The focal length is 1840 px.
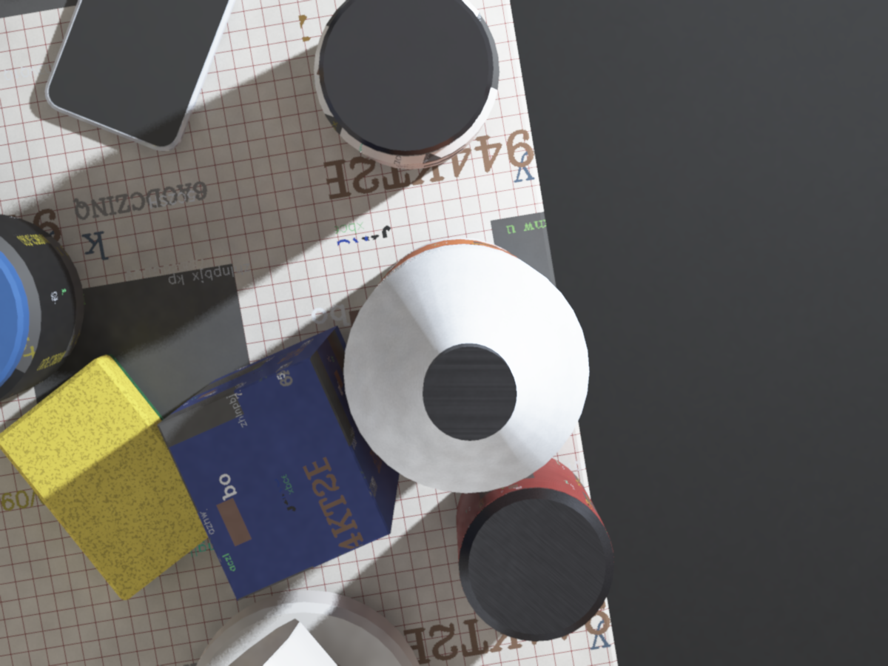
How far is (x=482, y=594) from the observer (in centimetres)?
77.8

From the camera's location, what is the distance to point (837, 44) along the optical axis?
172.5 cm

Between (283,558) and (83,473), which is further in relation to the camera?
(83,473)

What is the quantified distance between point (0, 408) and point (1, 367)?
5.10 inches

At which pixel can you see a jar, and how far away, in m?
[407, 78], 0.754 m

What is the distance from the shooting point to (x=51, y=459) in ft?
2.840

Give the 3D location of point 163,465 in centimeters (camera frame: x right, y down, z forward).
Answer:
(-13.2, 6.2, 86.6)

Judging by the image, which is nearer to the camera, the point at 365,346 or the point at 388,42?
the point at 365,346

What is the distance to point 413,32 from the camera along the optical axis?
29.63 inches

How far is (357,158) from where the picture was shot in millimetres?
887

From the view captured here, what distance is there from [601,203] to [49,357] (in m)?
0.968

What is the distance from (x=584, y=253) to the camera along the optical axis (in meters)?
1.738

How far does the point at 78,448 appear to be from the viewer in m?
0.865

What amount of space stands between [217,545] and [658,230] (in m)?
1.081

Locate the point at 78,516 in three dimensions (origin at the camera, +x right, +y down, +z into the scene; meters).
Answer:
(-0.172, 0.087, 0.868)

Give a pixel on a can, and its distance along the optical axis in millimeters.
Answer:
(534, 555), 777 millimeters

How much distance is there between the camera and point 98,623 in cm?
90.2

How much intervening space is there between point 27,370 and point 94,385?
7.1 centimetres

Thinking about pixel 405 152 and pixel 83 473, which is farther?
pixel 83 473
